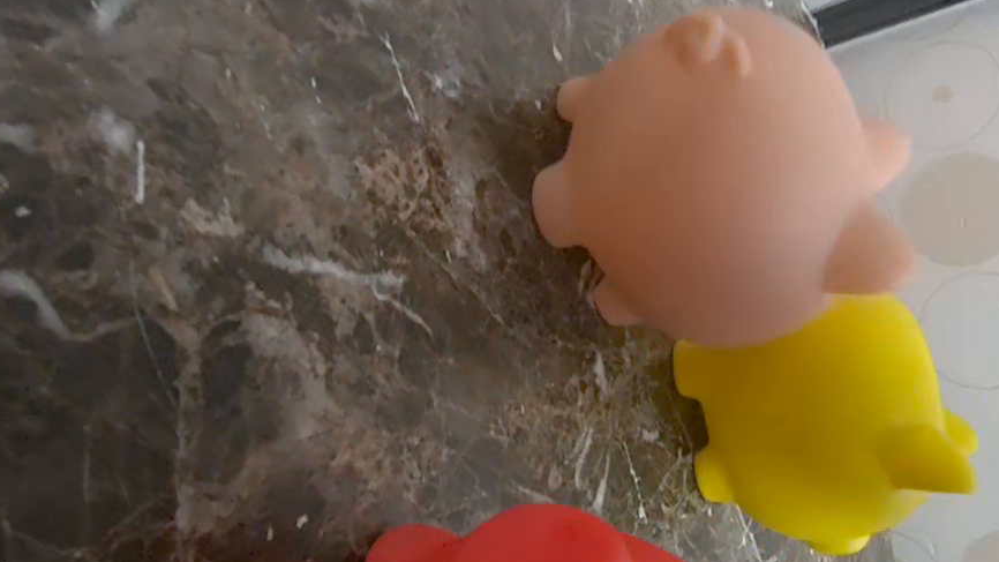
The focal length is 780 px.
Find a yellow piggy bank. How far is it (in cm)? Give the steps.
Position in the image: (834, 433)
Edge pixels: (695, 467), (939, 399)
Apparent size = sqrt((939 - 695)^2 + (467 - 399)^2) = 253 px
True size: about 10.5 cm
Distance = focal length * true size / apparent size = 780 * 10.5 / 253 = 32.4 cm
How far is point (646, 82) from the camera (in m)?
0.255
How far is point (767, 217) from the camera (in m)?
0.246
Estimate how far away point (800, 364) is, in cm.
32.0
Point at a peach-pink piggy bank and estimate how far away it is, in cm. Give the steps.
Position in the image: (727, 169)
Edge pixels: (659, 30), (786, 333)
Apparent size = sqrt((786 - 659)^2 + (333 - 30)^2) = 329 px
True size: about 10.8 cm
Distance = focal length * true size / apparent size = 780 * 10.8 / 329 = 25.6 cm
